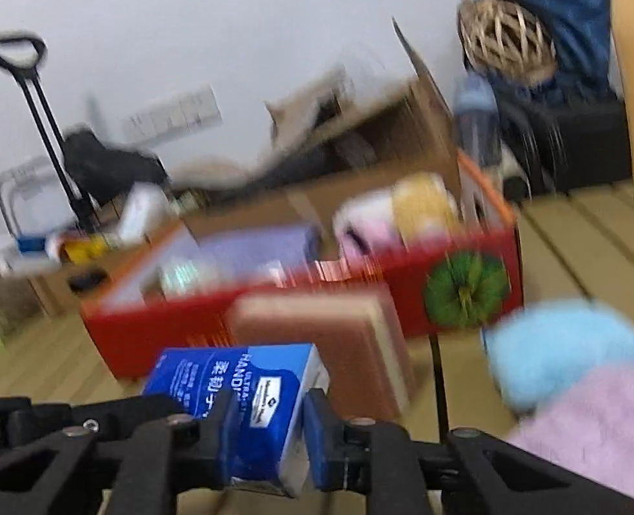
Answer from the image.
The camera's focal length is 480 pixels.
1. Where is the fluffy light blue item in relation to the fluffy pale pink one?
The fluffy light blue item is right next to the pale pink one, just behind it.
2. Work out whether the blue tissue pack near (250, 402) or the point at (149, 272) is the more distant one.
point at (149, 272)
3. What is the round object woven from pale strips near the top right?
It looks like a woven ball made of light-coloured strips.
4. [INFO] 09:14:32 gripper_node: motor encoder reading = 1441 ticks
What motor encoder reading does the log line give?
1441 ticks
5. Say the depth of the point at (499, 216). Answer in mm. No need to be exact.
306
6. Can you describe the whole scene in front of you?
A blue and white packet is between the dark gripper fingers, with a brownish-pink block just behind it. Beyond that, a red cardboard box holding soft, colourful items sits on a slatted wooden surface, with fluffy blue and pink items to the right. Assorted clutter, including a bag and more cardboard, is in the background against a pale wall.
